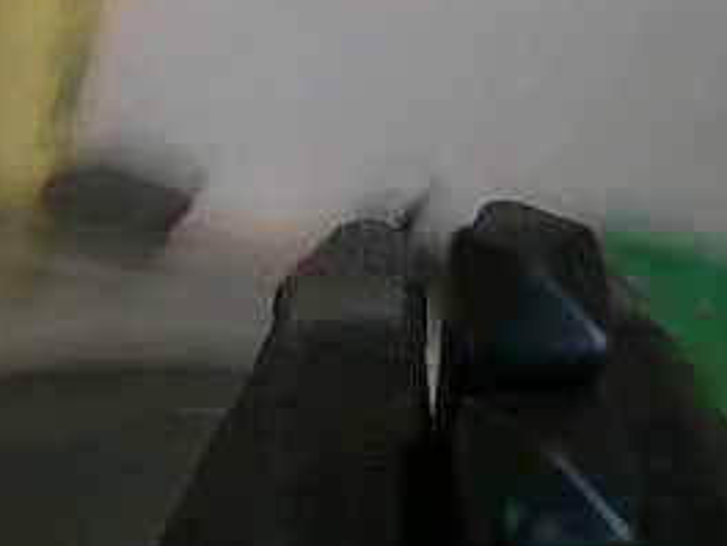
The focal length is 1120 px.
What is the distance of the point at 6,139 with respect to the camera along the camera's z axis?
1.330 feet

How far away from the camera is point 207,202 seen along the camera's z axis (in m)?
0.46

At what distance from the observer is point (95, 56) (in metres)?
0.41

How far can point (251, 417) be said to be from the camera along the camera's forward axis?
0.227ft
